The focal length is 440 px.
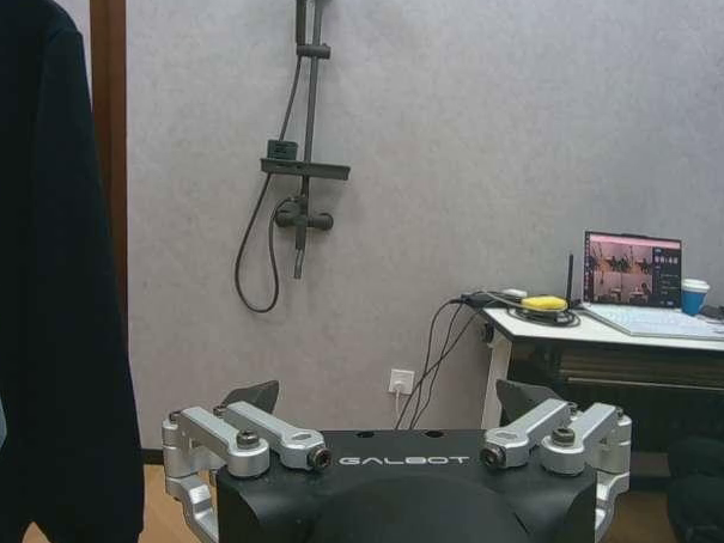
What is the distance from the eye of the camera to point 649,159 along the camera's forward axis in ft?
4.526

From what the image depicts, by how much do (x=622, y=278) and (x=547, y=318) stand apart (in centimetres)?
33.0

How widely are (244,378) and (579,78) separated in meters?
1.422

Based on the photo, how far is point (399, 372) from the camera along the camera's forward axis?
1453 millimetres

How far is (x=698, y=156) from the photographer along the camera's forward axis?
4.557 ft

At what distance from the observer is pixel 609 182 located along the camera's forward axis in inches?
54.40

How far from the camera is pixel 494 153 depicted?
1344 mm

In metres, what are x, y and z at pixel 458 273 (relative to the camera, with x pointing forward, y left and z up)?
(1.402, -0.312, -0.005)

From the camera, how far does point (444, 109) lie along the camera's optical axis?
1311mm

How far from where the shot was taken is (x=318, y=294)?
1393 millimetres

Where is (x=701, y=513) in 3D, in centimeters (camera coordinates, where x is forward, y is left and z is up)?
(83.4, -65.0, -46.3)

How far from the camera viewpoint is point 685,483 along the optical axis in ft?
2.883

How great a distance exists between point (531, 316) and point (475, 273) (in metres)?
0.298

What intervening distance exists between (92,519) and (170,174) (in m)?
1.097

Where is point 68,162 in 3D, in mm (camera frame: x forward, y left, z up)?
(368, 255, 95)

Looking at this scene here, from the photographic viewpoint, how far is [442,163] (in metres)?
1.339

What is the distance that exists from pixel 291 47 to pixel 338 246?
1.976 feet

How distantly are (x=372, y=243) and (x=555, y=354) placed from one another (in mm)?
610
